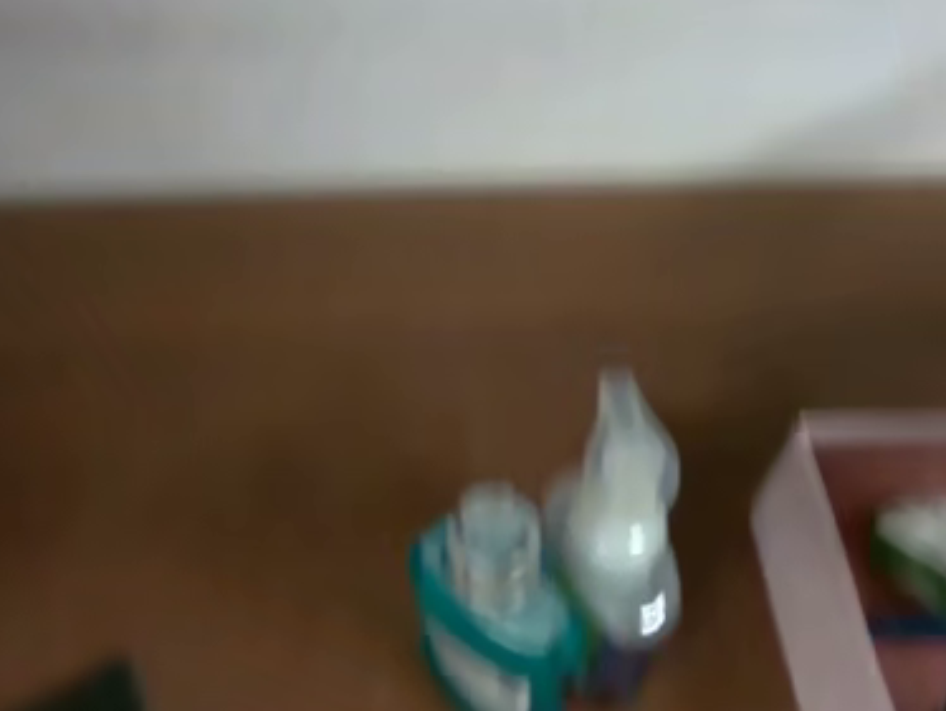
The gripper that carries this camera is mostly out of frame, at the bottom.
<question>How far is the fingertip position from the small Listerine bottle near (497, 628)?</question>
<answer>21.1 centimeters</answer>
